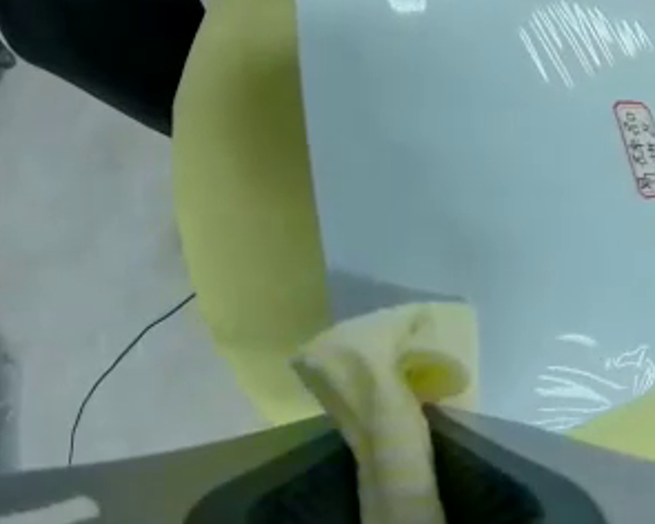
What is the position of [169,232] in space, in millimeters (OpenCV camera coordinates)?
(-468, -83, 982)

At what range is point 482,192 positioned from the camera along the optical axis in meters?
0.124

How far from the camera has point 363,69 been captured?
14.4 cm

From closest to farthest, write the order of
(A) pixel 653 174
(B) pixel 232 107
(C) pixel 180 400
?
(A) pixel 653 174 → (B) pixel 232 107 → (C) pixel 180 400

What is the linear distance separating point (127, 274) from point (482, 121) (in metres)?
1.094

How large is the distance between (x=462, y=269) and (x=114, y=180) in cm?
118.8

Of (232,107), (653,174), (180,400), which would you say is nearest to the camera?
(653,174)

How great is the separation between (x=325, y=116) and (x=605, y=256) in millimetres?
145

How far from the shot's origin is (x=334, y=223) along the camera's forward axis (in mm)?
146

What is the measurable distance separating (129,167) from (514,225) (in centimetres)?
117.3

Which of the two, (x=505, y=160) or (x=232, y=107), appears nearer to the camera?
(x=505, y=160)

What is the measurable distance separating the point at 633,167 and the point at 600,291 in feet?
0.228

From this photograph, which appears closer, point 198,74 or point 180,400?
point 198,74

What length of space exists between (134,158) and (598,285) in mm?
1210

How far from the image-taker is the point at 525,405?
118 millimetres

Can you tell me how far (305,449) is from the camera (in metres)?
0.094

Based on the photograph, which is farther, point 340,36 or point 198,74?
point 198,74

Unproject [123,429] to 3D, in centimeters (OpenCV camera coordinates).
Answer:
(-63.7, 50.5, 93.7)

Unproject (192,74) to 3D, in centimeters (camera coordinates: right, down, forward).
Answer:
(-8.7, -11.2, 18.8)

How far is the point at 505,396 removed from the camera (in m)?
0.119

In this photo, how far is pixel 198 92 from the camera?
0.612 feet

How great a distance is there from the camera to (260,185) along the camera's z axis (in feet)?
0.591

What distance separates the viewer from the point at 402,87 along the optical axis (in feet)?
0.467
